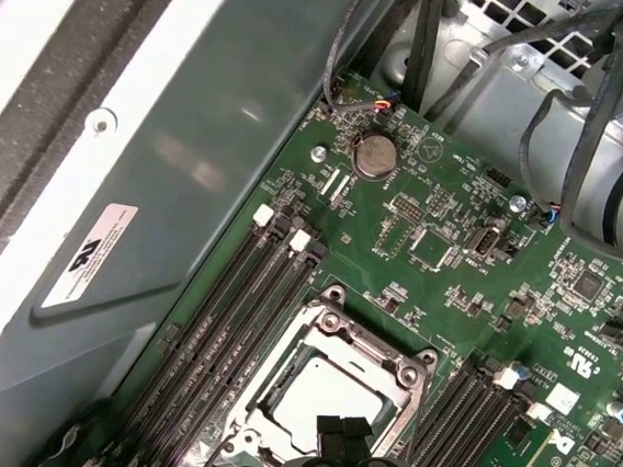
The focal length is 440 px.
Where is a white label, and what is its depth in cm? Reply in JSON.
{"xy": [77, 276], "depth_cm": 10.7}
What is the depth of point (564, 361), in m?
0.213
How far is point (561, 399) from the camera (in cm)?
21.3
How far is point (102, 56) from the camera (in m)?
0.066
